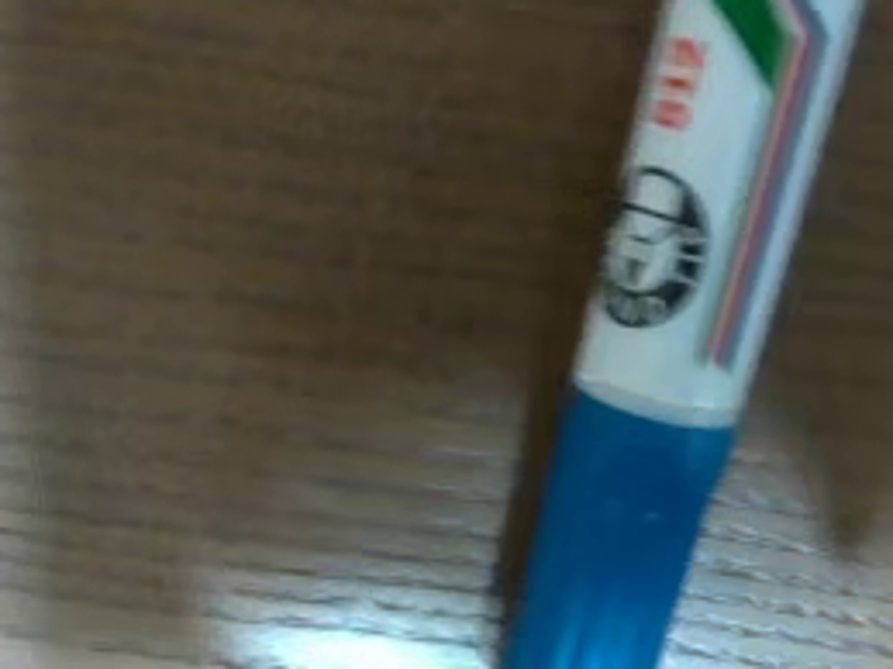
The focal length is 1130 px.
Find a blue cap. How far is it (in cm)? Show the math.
Location: (636, 470)
Opposite edges: (525, 580), (667, 621)
Span in the image = √((667 - 525)² + (621 - 580)²) = 148 px
True span ≈ 1.3 cm
Depth = focal length · true span / span in the image = 1130 · 1.3 / 148 = 9.9 cm
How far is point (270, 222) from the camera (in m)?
0.105
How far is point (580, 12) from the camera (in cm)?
10.1
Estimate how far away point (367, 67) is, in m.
0.102
